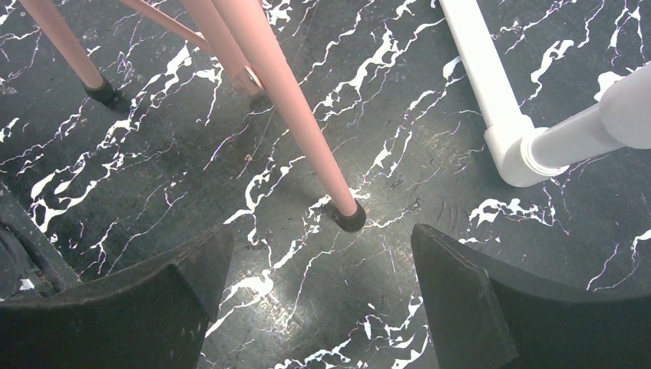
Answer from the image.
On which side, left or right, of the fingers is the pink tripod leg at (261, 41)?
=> left
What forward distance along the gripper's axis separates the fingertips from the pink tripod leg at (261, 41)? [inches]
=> 1.2in
